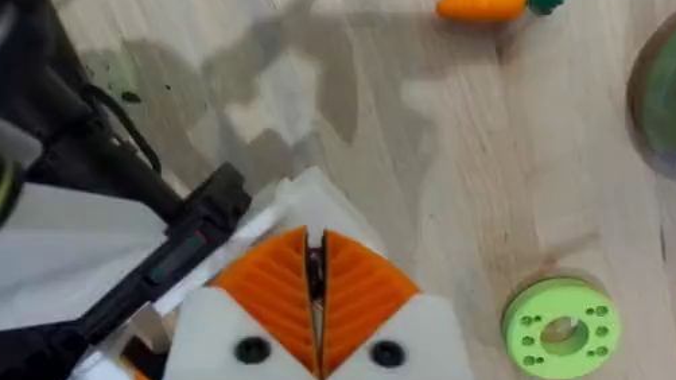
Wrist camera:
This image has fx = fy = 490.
width (the green disc at (x=560, y=320))	91 mm
the green disc at (x=560, y=320) or the small carrot in front	the small carrot
estimated 3D distance, the small carrot at (x=482, y=8) to the green disc at (x=560, y=320)	260 mm
